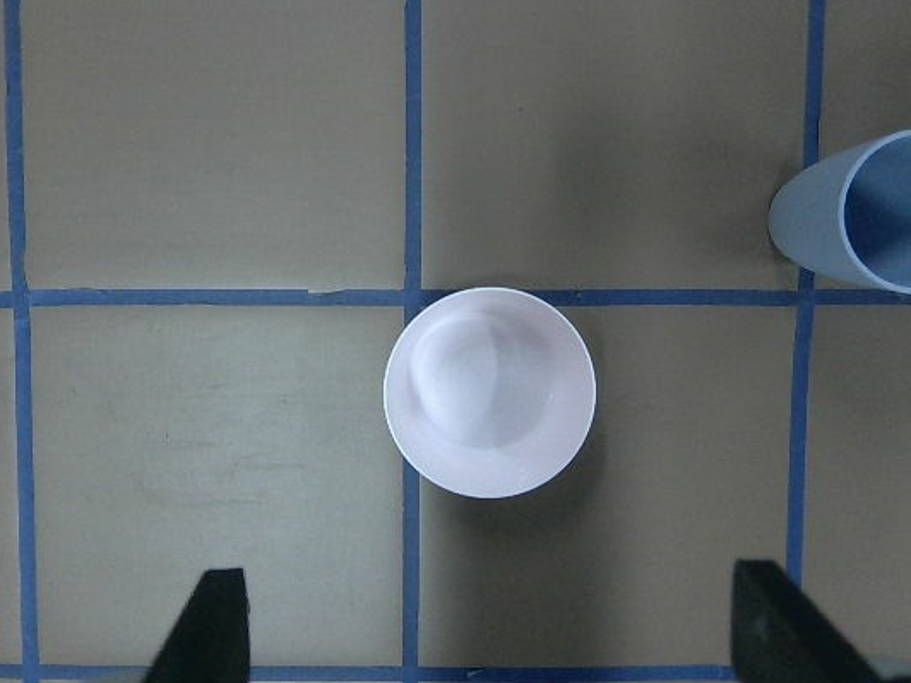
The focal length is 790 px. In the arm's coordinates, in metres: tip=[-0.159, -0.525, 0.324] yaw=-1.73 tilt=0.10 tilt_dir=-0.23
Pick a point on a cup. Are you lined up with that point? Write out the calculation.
Cup: pixel (872, 216)
Where the gripper would land: (444, 381)
Error right in the picture ≈ 0.252 m
Error up in the picture ≈ 0.094 m
Picture right, in the arm's axes = (cos(yaw), sin(yaw)) = (cos(-1.73), sin(-1.73)) = (-0.159, -0.987)
Picture up, in the arm's axes = (-sin(yaw), cos(yaw)) = (0.987, -0.159)
Move = error right × picture right + error up × picture up = 0.252 × (-0.159, -0.987) + 0.094 × (0.987, -0.159) = (0.053, -0.264) m
Target = tip + move = (-0.159, -0.525) + (0.053, -0.264) = (-0.106, -0.789) m
Distance to move = √(0.053² + (-0.264)²) = 0.269 m
Lined up (within 0.02 m)? 0.269 ≥ 0.02, so no
